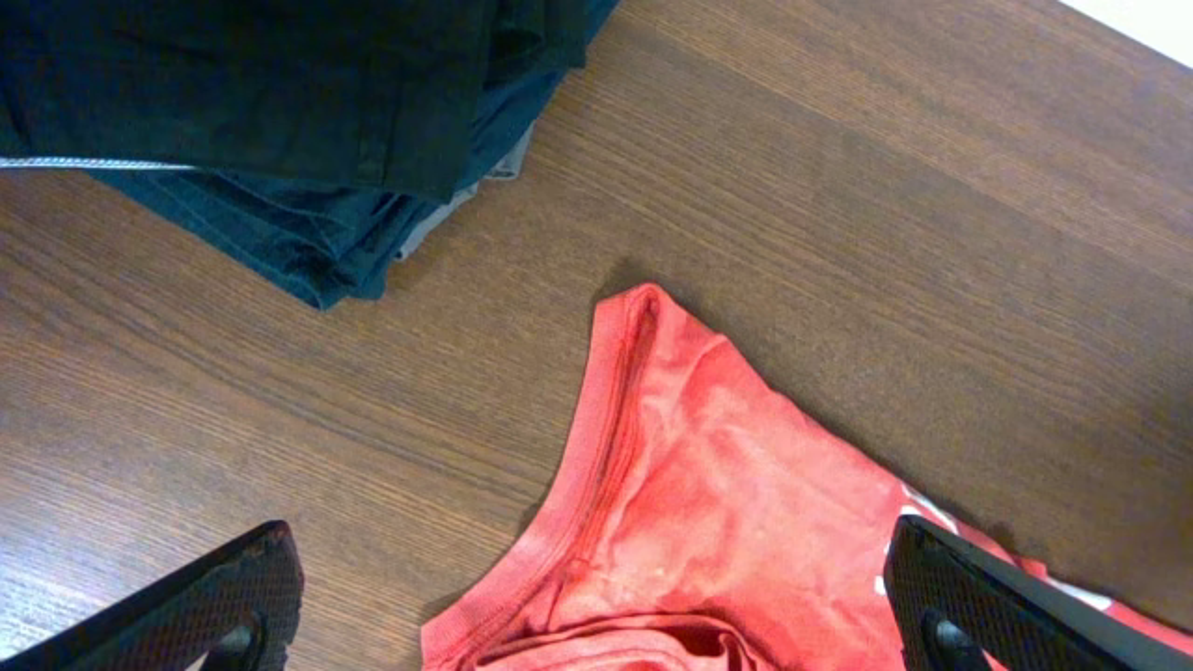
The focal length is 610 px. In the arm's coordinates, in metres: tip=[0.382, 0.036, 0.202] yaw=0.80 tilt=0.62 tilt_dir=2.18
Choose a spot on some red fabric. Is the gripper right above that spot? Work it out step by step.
Red fabric: at (698, 556)
Going straight down, the gripper lands at: (536, 468)
Gap right in the image ≈ 0.080 m
Gap up in the image ≈ -0.042 m
Image right, in the arm's axes = (cos(yaw), sin(yaw)) = (cos(0.80), sin(0.80)) = (0.697, 0.717)
Image up, in the arm's axes = (-sin(yaw), cos(yaw)) = (-0.717, 0.697)
Move = gap right × image right + gap up × image up = 0.080 × (0.697, 0.717) + (-0.042) × (-0.717, 0.697) = (0.086, 0.028) m
New position = tip + move = (0.382, 0.036) + (0.086, 0.028) = (0.468, 0.064) m
Length of the move = √(0.086² + 0.028²) = 0.090 m
Lined up (within 0.02 m)? 0.090 ≥ 0.02, so no
